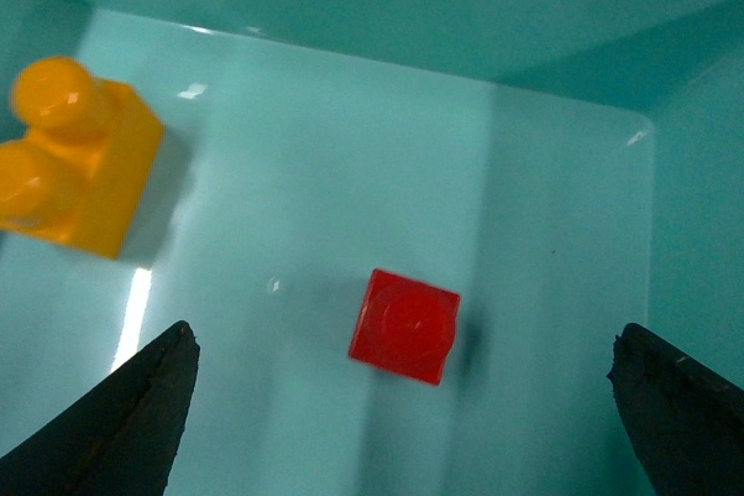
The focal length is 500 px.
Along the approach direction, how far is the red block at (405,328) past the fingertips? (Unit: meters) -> 0.030
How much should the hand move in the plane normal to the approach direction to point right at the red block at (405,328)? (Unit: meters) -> right 0.005 / down 0.029
